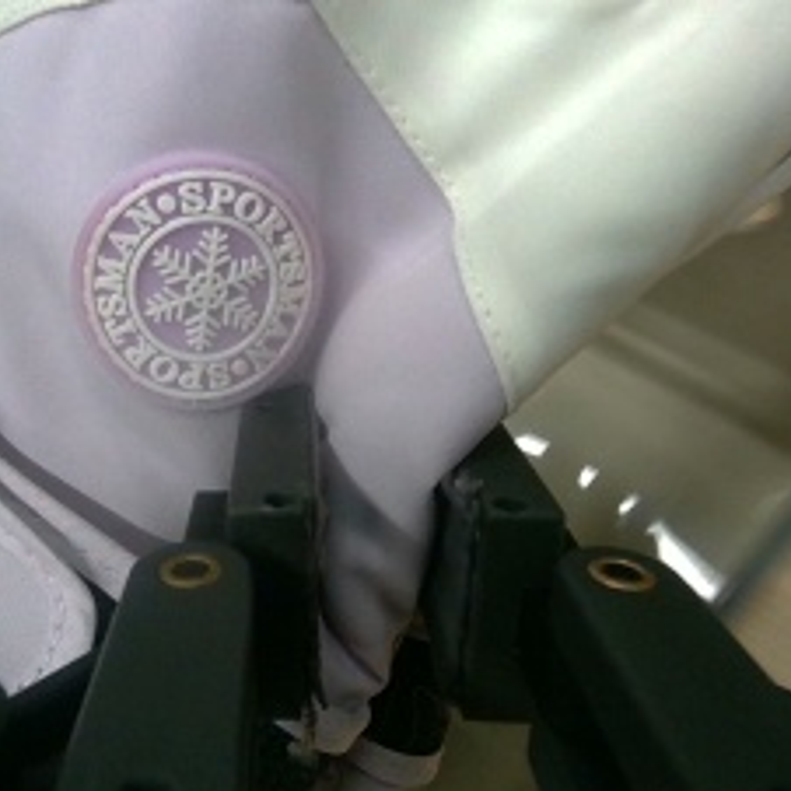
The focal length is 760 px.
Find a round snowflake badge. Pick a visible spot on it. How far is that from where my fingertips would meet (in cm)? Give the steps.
Where the fingertips would meet: pixel (346, 463), depth ≈ 11.2 cm
Round snowflake badge: pixel (197, 285), depth ≈ 8.9 cm
Ahead = object depth − fingertip depth = 8.9 − 11.2 = -2.3 cm
Right of the fingertips ≈ -1.9 cm
Down from the fingertips ≈ -2.2 cm
Straight-line distance = √(ahead² + right² + down²) = √((-2.3)² + (-1.9)² + (-2.2)²) = 3.7 cm
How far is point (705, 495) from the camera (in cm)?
23.6
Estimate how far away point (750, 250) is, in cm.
22.3
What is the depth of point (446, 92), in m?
0.085
